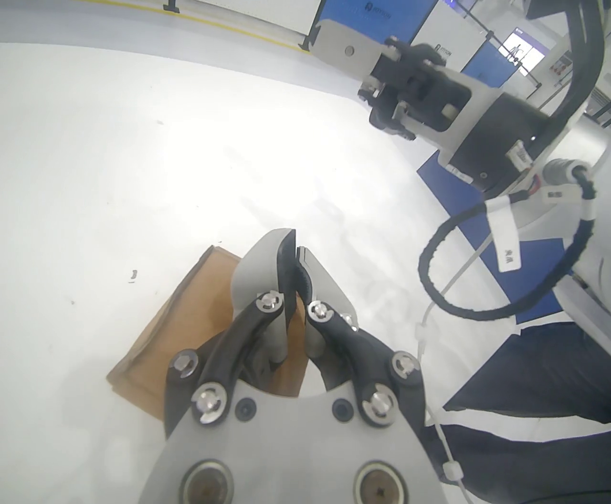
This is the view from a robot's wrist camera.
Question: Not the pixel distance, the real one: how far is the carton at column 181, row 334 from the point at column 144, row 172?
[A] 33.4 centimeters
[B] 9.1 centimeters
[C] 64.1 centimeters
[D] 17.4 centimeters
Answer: D

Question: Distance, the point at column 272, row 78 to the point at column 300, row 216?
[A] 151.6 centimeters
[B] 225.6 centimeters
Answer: B

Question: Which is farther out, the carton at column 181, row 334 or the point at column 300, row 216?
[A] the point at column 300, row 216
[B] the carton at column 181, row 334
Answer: A

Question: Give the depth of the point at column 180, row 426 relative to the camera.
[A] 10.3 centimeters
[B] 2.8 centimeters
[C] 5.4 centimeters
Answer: C

